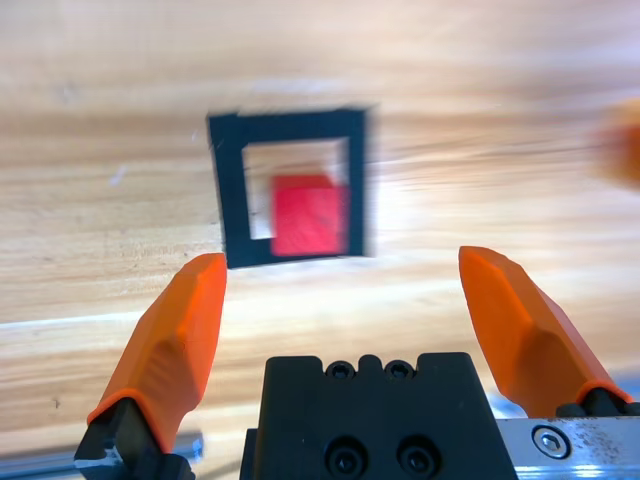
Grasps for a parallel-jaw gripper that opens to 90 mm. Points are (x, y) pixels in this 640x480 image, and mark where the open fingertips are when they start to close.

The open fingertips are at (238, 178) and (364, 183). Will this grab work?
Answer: Yes

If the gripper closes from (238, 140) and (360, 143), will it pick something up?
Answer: No

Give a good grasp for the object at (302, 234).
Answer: [[254, 210], [347, 209]]

